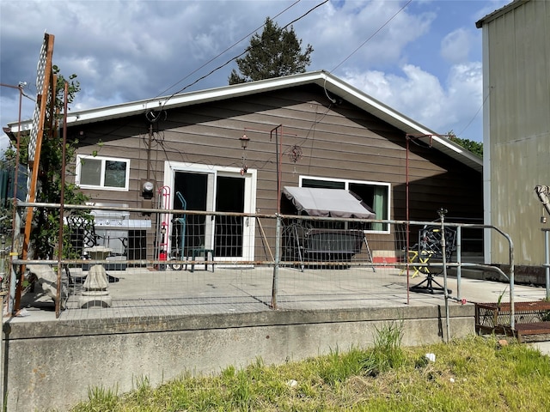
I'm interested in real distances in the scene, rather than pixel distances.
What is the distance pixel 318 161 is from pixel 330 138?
62cm

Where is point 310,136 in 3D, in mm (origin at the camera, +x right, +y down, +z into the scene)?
(766, -1504, 9328)

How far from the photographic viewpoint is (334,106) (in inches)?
378

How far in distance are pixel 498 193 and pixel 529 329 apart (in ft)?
13.7

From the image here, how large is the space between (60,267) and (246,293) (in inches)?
85.0

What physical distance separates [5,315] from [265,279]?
379 centimetres

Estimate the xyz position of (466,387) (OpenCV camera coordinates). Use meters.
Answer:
(1.58, 1.50, 3.58)

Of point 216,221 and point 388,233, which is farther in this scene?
point 388,233

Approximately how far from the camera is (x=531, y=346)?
439cm

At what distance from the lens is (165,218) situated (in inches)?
308

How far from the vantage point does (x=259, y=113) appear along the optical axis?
8.88 metres

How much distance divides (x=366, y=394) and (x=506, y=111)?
688 centimetres

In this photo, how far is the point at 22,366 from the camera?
307 centimetres

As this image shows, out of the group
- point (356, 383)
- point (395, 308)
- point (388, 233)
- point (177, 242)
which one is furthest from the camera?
point (388, 233)

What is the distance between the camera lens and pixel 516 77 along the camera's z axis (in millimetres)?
8094

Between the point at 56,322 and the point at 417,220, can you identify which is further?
the point at 417,220

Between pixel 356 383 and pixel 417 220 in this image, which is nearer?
pixel 356 383

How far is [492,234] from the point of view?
8.23 meters

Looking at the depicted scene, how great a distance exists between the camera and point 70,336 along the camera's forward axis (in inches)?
126

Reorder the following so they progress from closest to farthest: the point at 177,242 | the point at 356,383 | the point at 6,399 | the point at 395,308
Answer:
the point at 6,399 < the point at 356,383 < the point at 395,308 < the point at 177,242

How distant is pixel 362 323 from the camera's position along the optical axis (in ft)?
13.7

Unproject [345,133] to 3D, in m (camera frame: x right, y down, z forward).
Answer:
(1.58, -1.62, 9.66)

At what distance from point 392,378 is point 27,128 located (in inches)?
244
